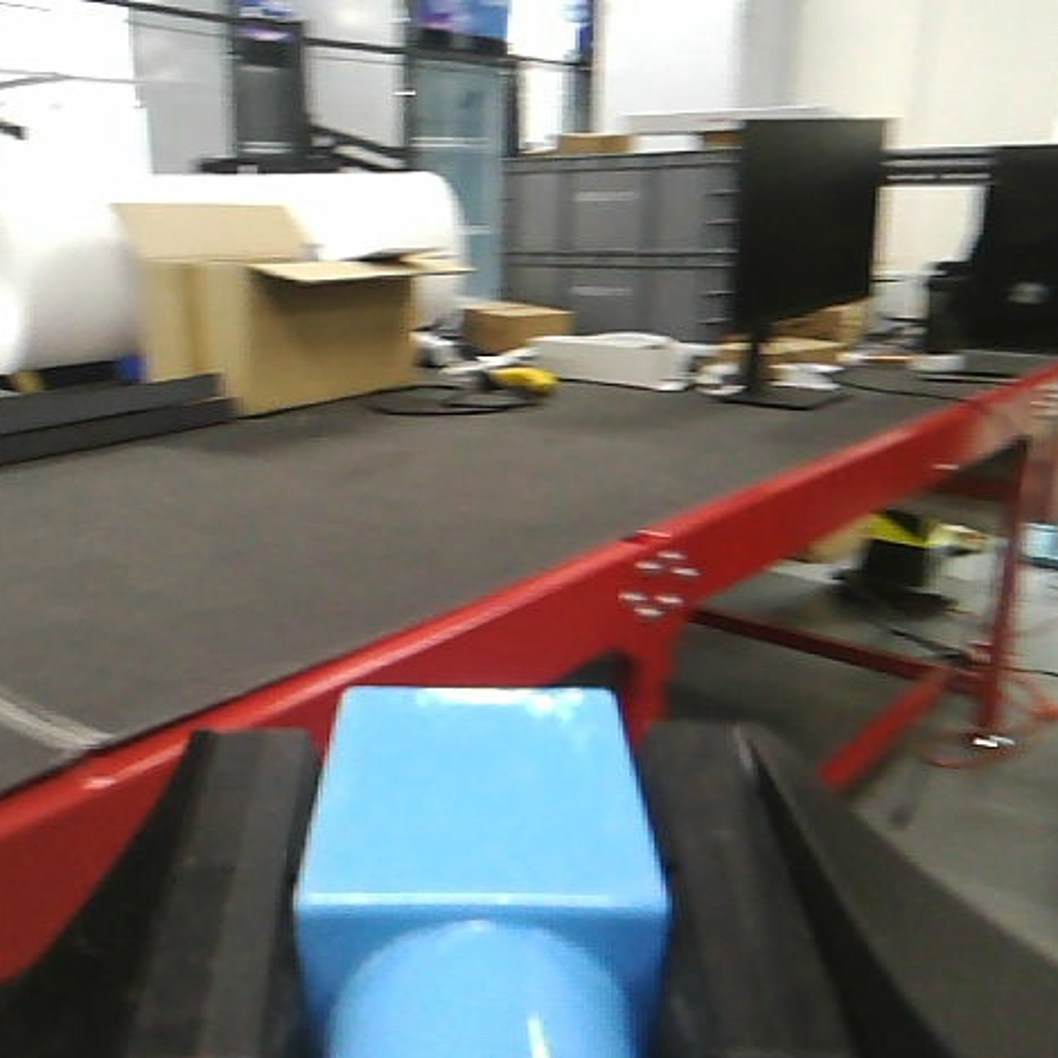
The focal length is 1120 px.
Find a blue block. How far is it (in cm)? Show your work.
Position in the image: (483, 892)
Endpoints: (298, 885), (664, 885)
Size in pixels = 664 - 298 = 366 px
Actual size ~ 2.9 cm
Distance from the camera = focal length * actual size / size in pixels = 1120 * 2.9 / 366 = 8.9 cm
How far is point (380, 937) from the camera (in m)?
0.088
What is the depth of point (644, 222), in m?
2.315
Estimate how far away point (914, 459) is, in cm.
161.5
